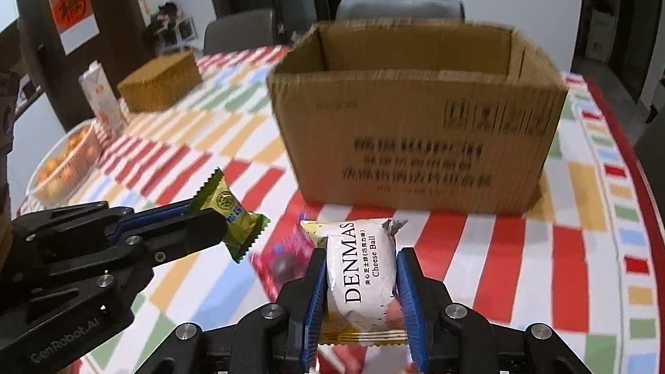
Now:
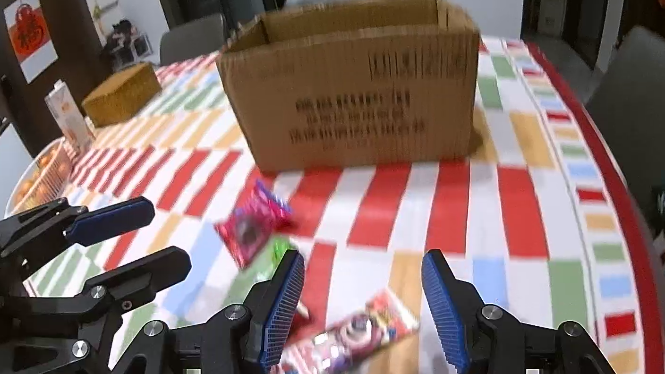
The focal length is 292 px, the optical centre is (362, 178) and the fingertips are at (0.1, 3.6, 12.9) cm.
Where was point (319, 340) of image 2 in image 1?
out of view
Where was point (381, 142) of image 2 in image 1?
[441, 191]
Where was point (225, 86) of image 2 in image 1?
[275, 107]
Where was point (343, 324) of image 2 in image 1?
out of view
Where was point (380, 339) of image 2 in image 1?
out of view
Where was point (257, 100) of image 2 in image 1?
[310, 129]
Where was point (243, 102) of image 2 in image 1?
[294, 129]
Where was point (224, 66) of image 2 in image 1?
[275, 87]
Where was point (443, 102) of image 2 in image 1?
[515, 160]
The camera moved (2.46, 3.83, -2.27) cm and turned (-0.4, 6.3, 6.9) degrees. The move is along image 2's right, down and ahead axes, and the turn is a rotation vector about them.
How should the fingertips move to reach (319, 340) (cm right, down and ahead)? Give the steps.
Same point in image 1: out of view, so can't triangulate
Estimated depth ~ 18.4 cm
Right of the camera ~ -3.0 cm
Down from the camera ~ 11.6 cm
Offset = (right, down, depth) - fingertips = (-3.0, 11.6, 18.4) - (0.1, 3.6, 12.9) = (-3.1, 8.0, 5.5) cm
Would closing now pinch that exact spot? no
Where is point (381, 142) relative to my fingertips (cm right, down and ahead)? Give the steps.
Same point in image 1: (441, 191)
Lens distortion: small
Corrected for the turn = (441, 191) rotated by (0.4, -6.3, -6.9) degrees = (408, 181)
Shift in y = 181 - 142 = 39 px
Pixels from centre = 181 - 178 = 3 px
Depth = (focal length * move down - pixels from centre * move ahead) / shift = (292 * 3.83 - 3 * (-2.27)) / 39 = (1118.36 - (-6.81)) / 39 = 1125.17 / 39 = 28.9 cm
Right of the camera = (x - centre x) * depth / focal length = (381 - 362) * 28.9 / 292 = 1.9 cm
Down from the camera = (y - centre y) * depth / focal length = (142 - 178) * 28.9 / 292 = -3.6 cm
Offset = (right, down, depth) - fingertips = (1.9, -3.6, 28.9) - (0.1, 3.6, 12.9) = (1.8, -7.2, 16.0) cm
Would closing now pinch that exact spot? no
